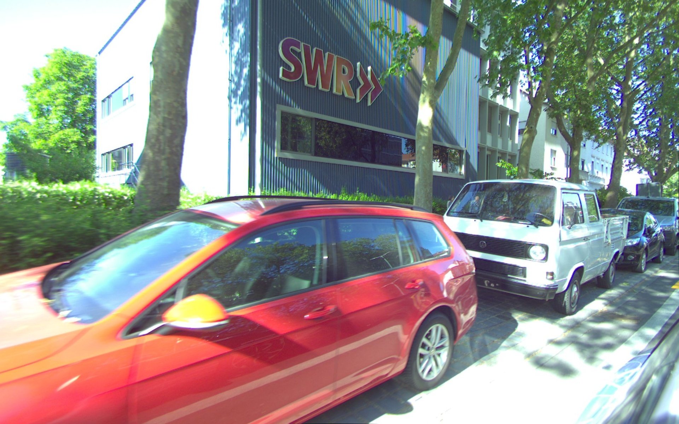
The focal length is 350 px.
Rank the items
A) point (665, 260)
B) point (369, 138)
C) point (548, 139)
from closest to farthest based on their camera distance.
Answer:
point (665, 260), point (369, 138), point (548, 139)

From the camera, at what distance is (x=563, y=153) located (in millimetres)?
38791

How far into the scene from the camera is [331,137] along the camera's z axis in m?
15.0

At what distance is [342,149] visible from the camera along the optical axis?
1549 cm

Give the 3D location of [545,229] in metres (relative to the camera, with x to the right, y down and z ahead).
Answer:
(2.71, 0.27, 4.52)

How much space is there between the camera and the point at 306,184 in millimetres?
14162

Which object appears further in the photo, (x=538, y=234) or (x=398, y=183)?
(x=398, y=183)

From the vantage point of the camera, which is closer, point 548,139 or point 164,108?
point 164,108

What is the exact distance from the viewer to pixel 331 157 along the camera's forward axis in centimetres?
1488

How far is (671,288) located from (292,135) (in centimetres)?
1439

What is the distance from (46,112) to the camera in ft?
130

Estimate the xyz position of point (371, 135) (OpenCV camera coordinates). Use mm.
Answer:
(1688, -3279, 16450)

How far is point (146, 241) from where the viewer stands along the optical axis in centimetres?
219

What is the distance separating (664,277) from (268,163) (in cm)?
1149

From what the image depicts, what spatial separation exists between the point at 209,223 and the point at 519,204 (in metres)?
5.62

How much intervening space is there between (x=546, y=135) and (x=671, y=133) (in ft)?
31.1

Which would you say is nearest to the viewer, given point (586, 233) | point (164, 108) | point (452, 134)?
point (164, 108)

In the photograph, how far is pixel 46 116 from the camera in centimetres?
3831

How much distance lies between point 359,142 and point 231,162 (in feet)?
19.3

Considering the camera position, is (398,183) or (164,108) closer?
(164,108)

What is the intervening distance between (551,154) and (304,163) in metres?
33.0

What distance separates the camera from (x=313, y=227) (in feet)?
7.35

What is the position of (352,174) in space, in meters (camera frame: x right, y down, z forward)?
(0.79, -1.44, 15.78)
